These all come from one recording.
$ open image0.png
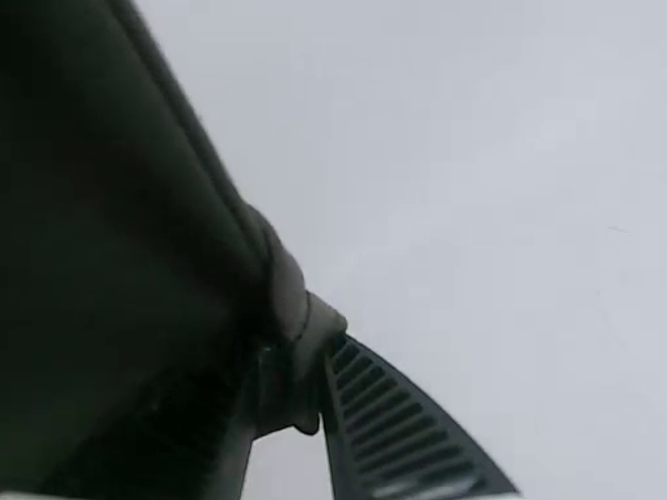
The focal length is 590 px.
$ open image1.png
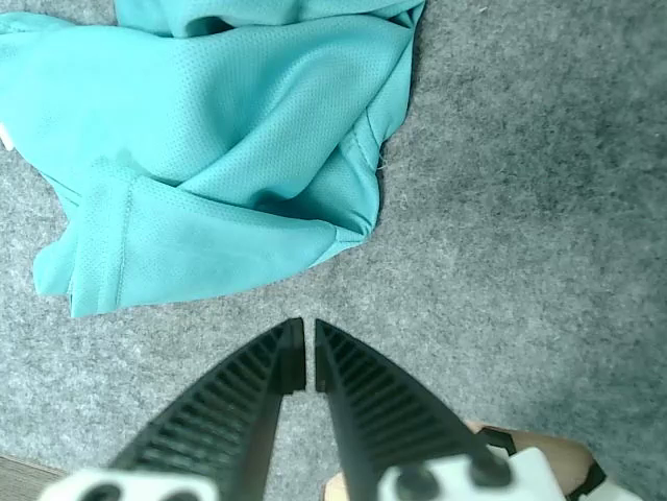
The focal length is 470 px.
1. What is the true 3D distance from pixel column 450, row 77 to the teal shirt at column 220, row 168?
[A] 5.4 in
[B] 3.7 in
[B] 3.7 in
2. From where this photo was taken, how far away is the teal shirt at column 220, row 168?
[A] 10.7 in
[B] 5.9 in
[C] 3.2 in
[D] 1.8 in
[B] 5.9 in
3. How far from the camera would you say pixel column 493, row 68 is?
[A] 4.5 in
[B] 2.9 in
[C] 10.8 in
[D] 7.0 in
[D] 7.0 in
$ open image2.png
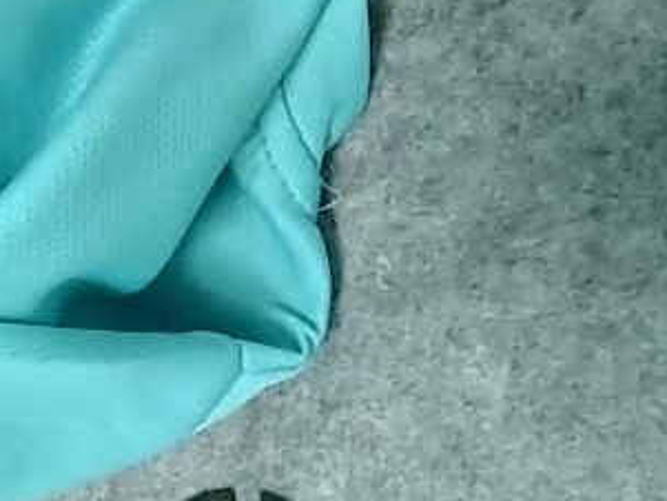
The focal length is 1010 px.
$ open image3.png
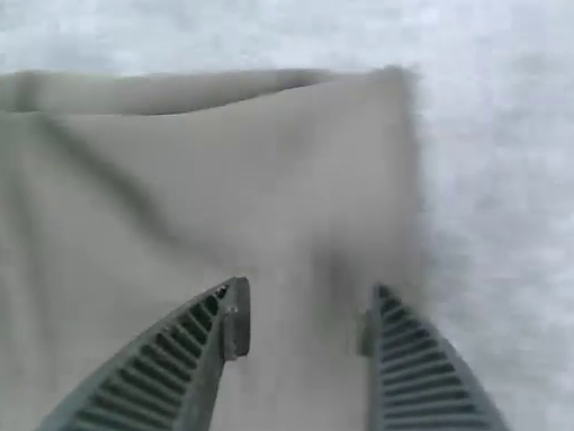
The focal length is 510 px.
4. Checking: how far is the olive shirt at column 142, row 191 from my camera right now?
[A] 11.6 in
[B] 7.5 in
[B] 7.5 in
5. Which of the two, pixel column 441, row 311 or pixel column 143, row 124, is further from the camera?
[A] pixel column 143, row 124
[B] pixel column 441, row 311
[B] pixel column 441, row 311
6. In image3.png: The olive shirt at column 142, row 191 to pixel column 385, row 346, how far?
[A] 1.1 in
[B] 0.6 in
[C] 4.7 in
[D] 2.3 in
[C] 4.7 in
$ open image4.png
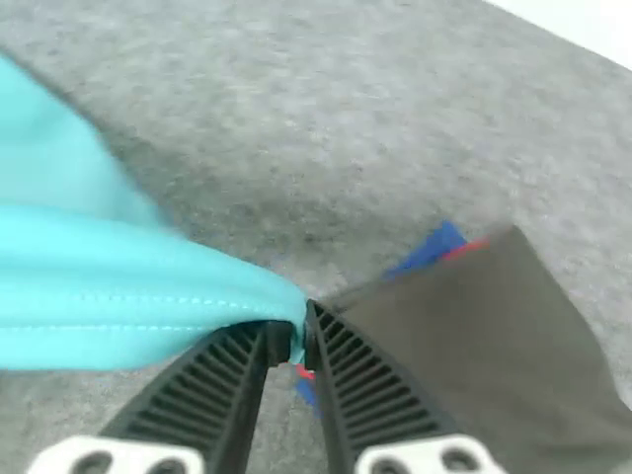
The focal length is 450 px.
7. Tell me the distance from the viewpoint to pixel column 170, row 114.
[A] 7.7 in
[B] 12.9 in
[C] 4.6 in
[B] 12.9 in
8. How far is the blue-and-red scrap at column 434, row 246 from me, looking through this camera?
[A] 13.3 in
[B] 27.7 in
[A] 13.3 in
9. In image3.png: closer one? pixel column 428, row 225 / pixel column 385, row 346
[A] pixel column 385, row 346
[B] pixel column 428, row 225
[A] pixel column 385, row 346
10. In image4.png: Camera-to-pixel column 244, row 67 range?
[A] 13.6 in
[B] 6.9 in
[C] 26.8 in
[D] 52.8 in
[A] 13.6 in
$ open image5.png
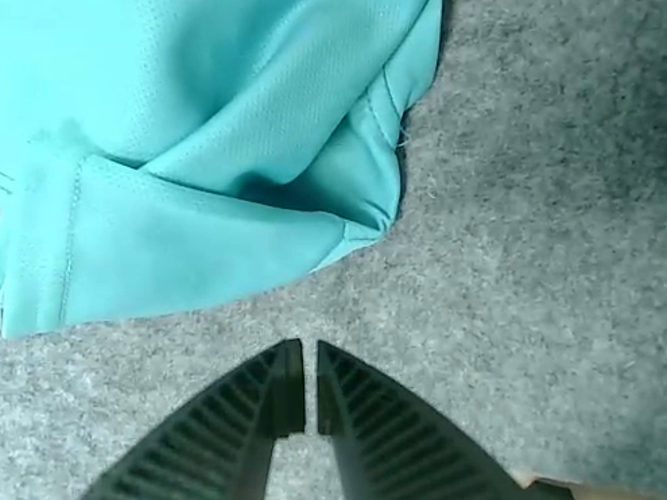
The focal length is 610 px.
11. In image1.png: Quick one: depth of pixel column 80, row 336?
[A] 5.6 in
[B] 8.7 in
[B] 8.7 in
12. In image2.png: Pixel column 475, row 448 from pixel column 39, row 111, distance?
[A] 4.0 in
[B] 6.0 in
[A] 4.0 in
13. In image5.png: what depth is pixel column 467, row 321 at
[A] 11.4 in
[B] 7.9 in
[B] 7.9 in
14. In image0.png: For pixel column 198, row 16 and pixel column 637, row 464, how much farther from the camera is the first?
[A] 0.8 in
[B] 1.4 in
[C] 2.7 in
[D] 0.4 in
[C] 2.7 in
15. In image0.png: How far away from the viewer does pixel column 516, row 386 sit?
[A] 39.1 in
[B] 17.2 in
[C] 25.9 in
[B] 17.2 in
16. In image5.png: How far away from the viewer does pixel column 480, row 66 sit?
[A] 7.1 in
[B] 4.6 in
[A] 7.1 in
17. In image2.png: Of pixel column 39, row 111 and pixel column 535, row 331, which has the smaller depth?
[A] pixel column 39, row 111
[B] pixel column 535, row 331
[A] pixel column 39, row 111
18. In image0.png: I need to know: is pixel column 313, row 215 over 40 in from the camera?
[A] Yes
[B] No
[B] No
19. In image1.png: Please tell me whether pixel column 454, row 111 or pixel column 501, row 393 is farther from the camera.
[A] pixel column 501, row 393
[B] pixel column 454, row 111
[A] pixel column 501, row 393
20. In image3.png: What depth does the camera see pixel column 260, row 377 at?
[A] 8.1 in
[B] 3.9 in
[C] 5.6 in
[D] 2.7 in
[A] 8.1 in
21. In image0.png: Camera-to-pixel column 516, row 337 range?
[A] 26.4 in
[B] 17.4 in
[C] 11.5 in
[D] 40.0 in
[B] 17.4 in
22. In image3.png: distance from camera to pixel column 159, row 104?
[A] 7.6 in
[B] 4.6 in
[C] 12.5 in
[A] 7.6 in
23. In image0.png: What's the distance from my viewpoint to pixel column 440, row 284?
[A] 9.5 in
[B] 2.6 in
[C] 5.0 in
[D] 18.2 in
[D] 18.2 in
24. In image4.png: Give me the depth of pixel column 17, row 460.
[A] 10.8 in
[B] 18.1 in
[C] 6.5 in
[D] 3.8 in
[A] 10.8 in
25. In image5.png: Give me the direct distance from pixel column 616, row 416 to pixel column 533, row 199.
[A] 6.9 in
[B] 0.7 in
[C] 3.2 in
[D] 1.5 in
[C] 3.2 in
